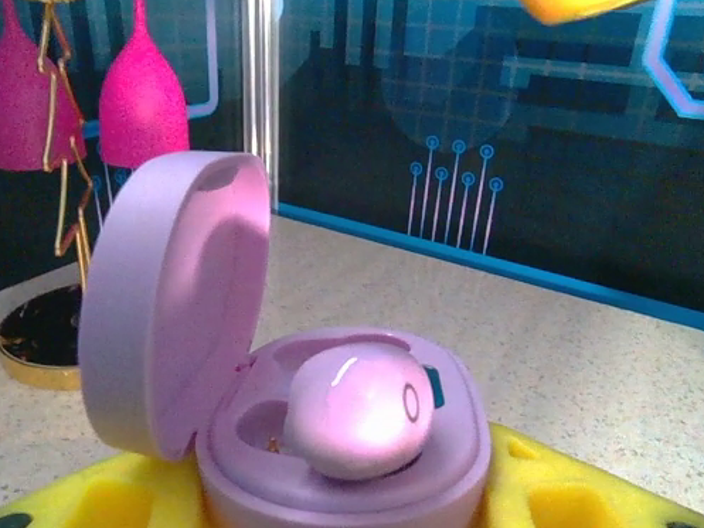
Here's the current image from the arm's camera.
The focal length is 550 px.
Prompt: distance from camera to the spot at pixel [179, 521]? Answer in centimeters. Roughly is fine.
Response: roughly 7 cm

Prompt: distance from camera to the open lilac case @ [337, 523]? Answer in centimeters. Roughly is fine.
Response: roughly 6 cm

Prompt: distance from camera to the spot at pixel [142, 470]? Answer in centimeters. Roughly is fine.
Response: roughly 8 cm

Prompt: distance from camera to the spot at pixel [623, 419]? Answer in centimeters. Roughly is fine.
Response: roughly 44 cm

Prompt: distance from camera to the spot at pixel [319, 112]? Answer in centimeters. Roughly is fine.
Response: roughly 79 cm

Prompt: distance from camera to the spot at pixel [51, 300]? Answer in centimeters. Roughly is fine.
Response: roughly 51 cm

